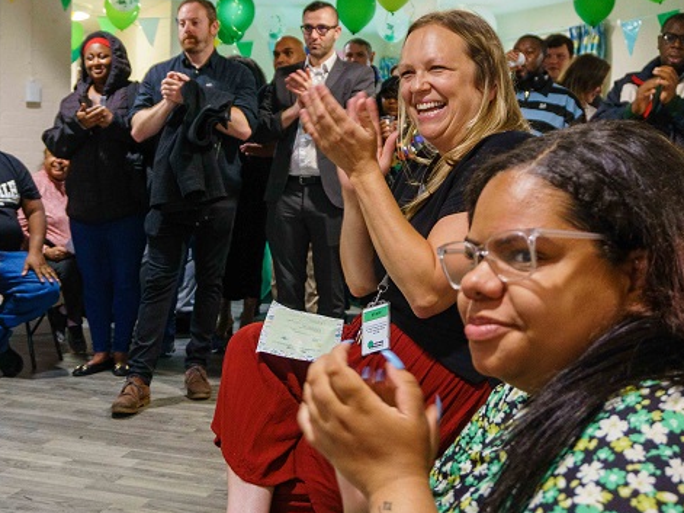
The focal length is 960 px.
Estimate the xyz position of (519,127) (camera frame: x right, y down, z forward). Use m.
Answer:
(0.36, -0.26, 1.98)

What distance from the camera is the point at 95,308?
4.42 meters

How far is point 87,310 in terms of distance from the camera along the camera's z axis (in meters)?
4.43

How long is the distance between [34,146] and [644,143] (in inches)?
241

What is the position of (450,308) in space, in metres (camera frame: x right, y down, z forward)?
(0.19, 0.09, 1.73)

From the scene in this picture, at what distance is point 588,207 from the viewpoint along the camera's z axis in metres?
0.93

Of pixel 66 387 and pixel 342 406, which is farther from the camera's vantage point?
pixel 66 387

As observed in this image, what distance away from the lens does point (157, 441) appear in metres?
3.41

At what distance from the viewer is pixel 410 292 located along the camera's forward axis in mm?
1663

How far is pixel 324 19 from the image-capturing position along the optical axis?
4.17 meters

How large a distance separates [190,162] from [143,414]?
1.02 m

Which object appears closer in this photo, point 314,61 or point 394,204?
point 394,204

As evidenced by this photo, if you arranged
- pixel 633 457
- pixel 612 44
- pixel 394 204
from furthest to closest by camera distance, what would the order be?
pixel 612 44
pixel 394 204
pixel 633 457

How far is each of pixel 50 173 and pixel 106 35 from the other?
3.71ft

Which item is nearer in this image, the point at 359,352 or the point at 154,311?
the point at 359,352

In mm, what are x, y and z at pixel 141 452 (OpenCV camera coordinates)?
(-682, 667, 3272)

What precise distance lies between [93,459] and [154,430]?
15.1 inches

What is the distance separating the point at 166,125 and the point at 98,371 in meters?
1.27

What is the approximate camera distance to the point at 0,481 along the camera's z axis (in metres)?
2.93

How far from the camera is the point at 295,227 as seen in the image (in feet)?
13.6

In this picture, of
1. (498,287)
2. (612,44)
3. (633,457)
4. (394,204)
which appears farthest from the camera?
(612,44)

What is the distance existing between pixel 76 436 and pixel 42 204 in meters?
1.60

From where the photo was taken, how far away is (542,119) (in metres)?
3.83
